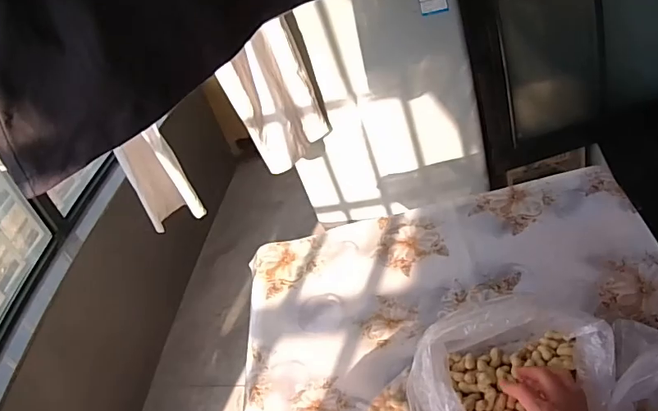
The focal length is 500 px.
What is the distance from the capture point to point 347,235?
2.719 feet

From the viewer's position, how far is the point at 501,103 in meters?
1.300

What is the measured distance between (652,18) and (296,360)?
135.7cm

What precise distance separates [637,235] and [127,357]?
145.5 centimetres

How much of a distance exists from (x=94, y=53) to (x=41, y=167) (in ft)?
0.325

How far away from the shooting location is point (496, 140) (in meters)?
1.364

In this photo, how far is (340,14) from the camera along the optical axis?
1.118m

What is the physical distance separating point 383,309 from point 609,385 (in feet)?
1.100

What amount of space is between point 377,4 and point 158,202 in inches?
26.89

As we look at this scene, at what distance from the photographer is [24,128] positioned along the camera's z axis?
0.340 meters

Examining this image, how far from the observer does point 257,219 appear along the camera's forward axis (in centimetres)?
187.8

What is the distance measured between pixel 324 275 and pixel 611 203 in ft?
1.521

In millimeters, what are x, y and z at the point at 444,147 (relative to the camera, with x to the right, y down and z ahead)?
(308, -157, 1322)

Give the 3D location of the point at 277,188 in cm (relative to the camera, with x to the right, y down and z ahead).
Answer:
(-20.0, -6.8, 195.6)

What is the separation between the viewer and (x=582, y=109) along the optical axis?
52.86 inches

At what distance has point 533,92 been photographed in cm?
128.6

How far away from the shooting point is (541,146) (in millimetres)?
1433

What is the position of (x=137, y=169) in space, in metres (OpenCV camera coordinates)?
(-0.417, -0.080, 1.035)
